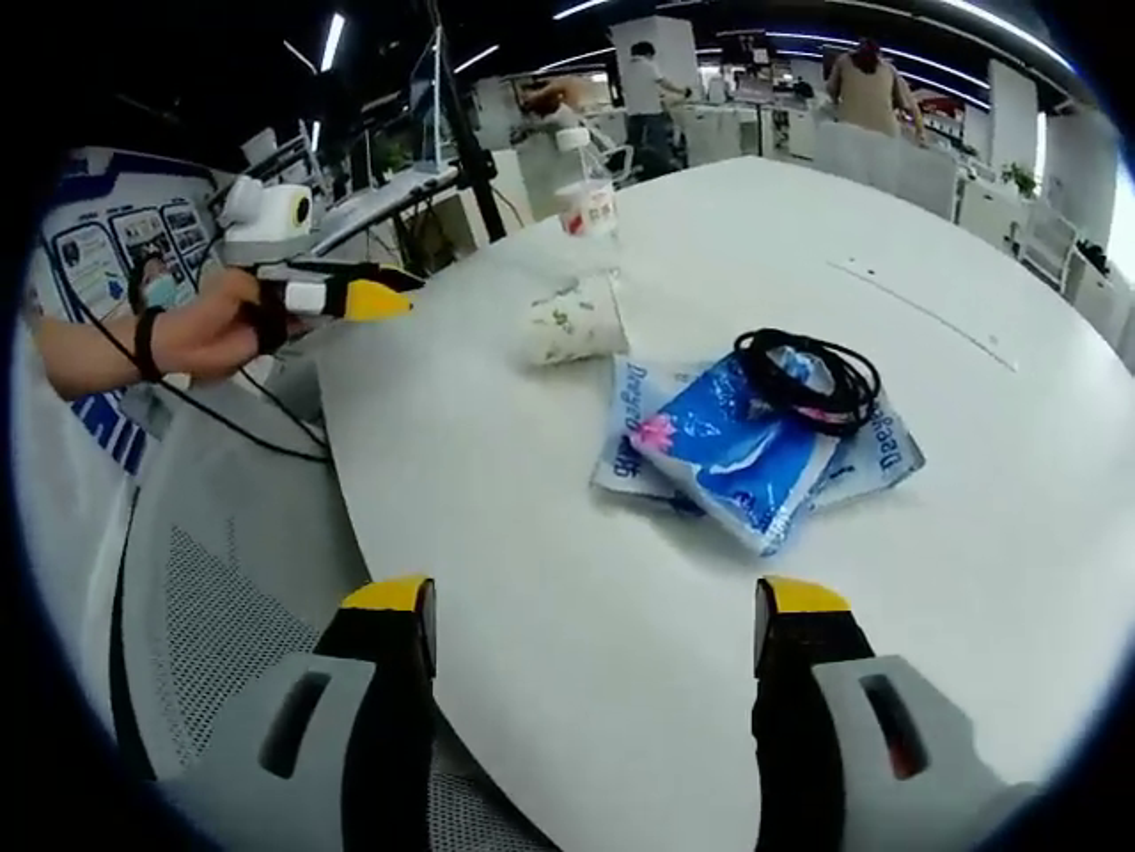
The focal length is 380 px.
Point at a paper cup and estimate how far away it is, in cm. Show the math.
Location: (570, 327)
Edges: (523, 328), (618, 312)
Span in the image = √((618 − 523)² + (328 − 312)²) = 96 px
True span ≈ 7.3 cm
Distance from the camera = focal length × true span / span in the image = 380 × 7.3 / 96 = 28.9 cm
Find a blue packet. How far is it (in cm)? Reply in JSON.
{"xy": [742, 460], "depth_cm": 18.6}
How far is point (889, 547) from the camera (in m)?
0.160
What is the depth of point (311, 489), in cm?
26.3
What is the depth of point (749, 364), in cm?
22.9
